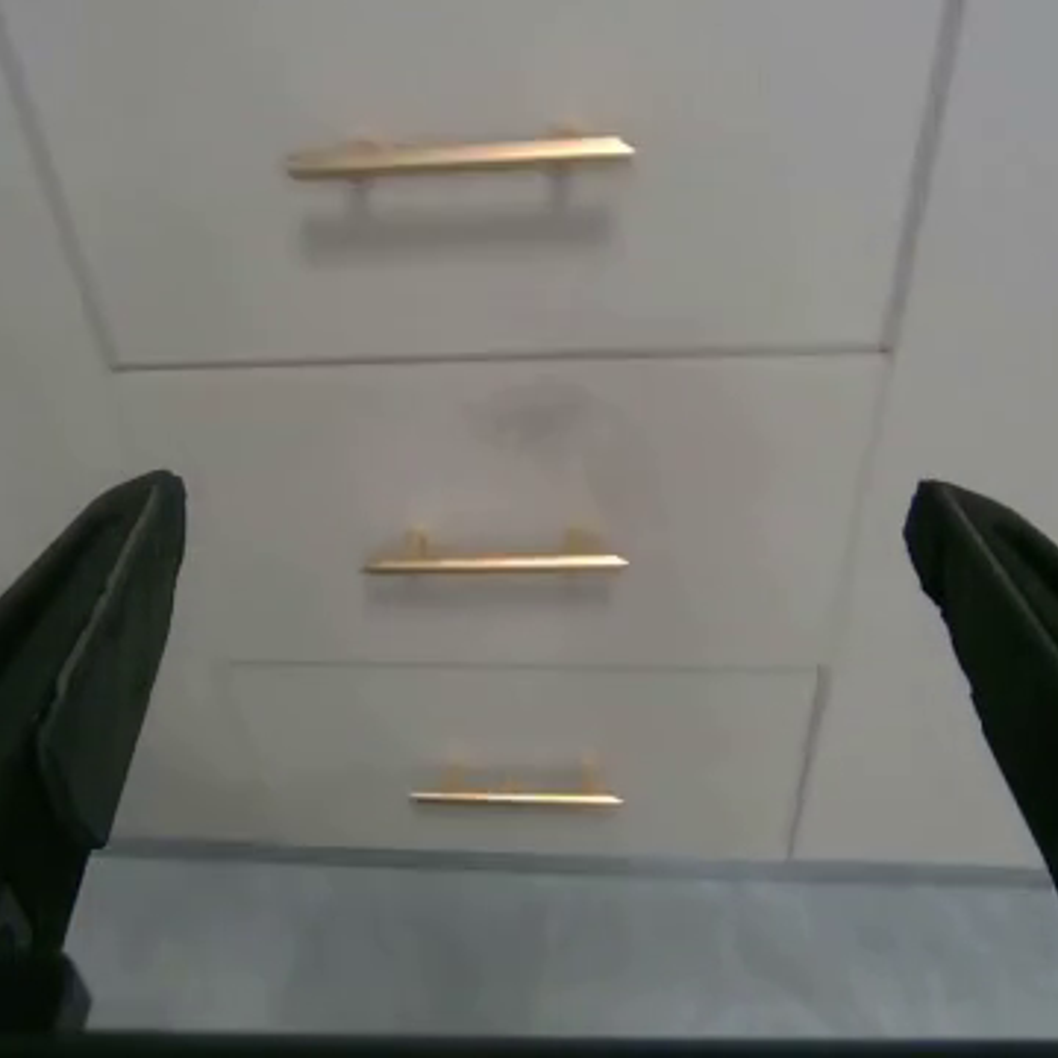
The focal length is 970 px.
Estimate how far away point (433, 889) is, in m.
0.79
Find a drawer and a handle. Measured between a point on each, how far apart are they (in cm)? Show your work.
Drawer: at (706, 248), depth ≈ 42.6 cm
Handle: at (360, 160), depth ≈ 40.9 cm
Difference across the image ≈ 15.5 cm
Depth difference = 42.6 - 40.9 = 1.7 cm
Distance = sqrt(difference across the image^2 + depth difference^2) = sqrt(15.5^2 + 1.7^2) = 15.6 cm
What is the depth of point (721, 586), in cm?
56.3
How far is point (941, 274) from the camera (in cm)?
42.5
